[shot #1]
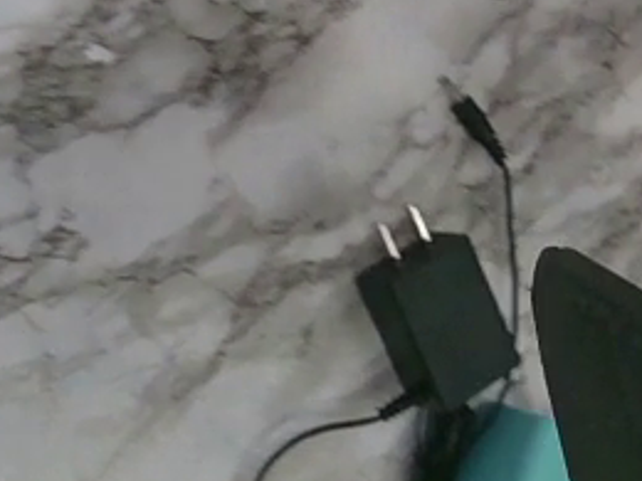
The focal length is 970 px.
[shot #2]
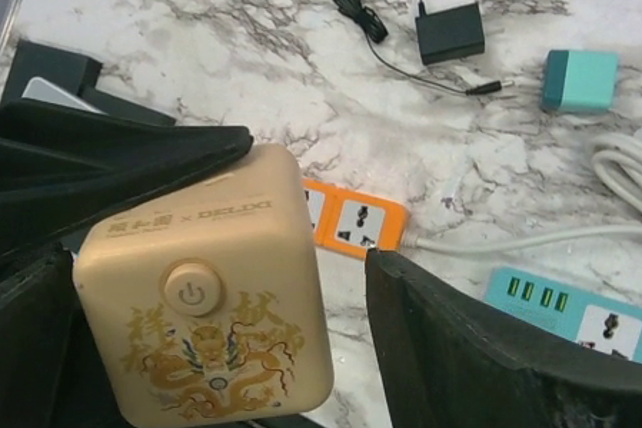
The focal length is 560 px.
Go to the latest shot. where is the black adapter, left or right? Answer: right
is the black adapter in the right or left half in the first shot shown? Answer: right
